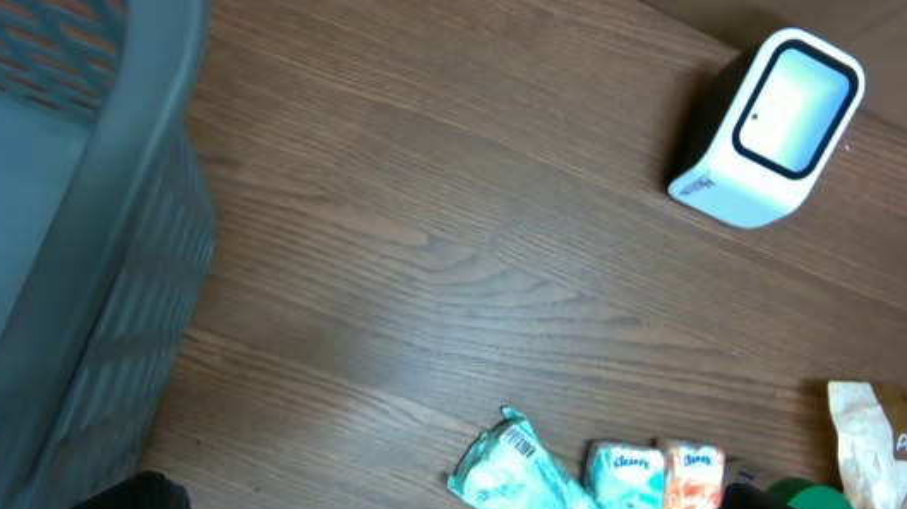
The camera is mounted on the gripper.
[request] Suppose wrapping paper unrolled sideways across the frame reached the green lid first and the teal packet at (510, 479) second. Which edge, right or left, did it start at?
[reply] right
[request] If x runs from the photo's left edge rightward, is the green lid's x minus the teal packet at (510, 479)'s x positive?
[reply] yes
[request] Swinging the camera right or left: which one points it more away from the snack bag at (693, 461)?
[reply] left
